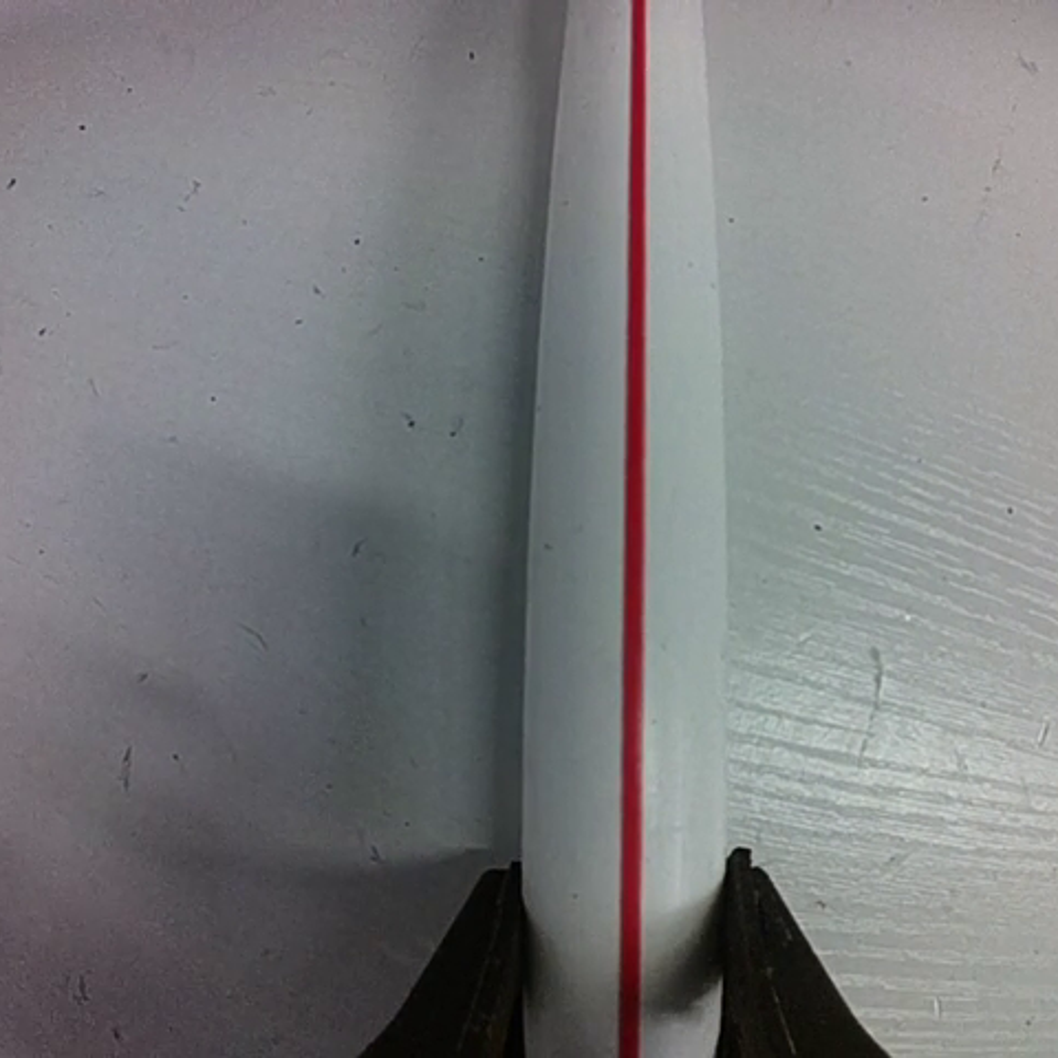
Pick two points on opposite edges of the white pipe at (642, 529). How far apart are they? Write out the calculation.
Physical size ≈ 2.7 cm
Edges: (532, 529), (724, 529)
Size in the image = 724 - 532 = 192 px
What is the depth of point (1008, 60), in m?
0.14
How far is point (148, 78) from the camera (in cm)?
12.8
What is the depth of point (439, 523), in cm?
10.9
